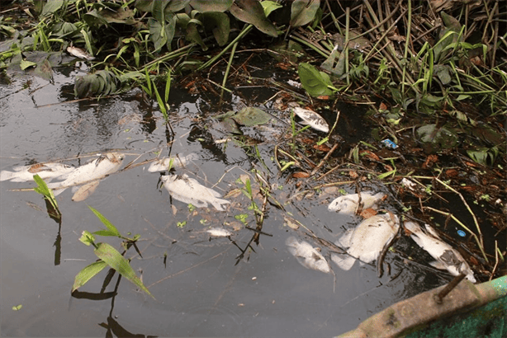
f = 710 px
real length of the long narrow leaf near column 119, row 264?
A) 1.0 ft B) 0.6 ft
B
The submerged plant near column 108, row 255 less wide than 0.29 ft?
A) No B) Yes
A
Find the depth of the long narrow leaf near column 119, row 264.
A) 5.9 ft B) 25.9 ft C) 12.3 ft D) 2.8 ft
A
Does the long narrow leaf near column 119, row 264 measure wider than 0.2 ft across?
A) No B) Yes
A
